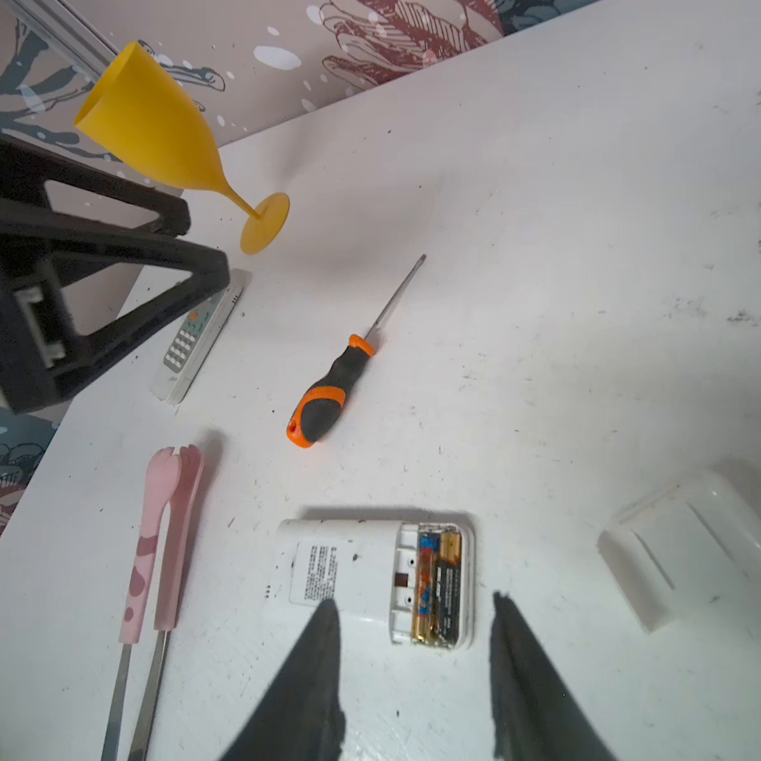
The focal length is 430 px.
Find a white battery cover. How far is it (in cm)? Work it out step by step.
Position in the image: (690, 545)
Edges: (618, 585), (755, 511)
Size in pixels = sqrt((755 - 618)**2 + (585 - 511)**2) = 156 px
Real size ~ 5.6 cm
Distance = focal length * real size / size in pixels = 430 * 5.6 / 156 = 15.4 cm
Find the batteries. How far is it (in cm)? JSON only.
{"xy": [442, 586], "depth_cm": 20.0}
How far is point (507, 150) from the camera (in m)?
0.306
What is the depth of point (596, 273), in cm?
23.2
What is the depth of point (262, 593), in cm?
27.4
